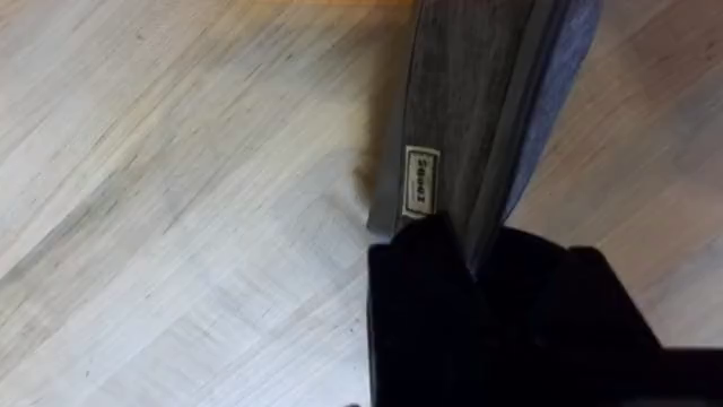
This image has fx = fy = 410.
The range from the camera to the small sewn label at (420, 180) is 22 cm.
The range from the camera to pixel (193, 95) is 24 cm.
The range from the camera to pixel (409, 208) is 23 cm.
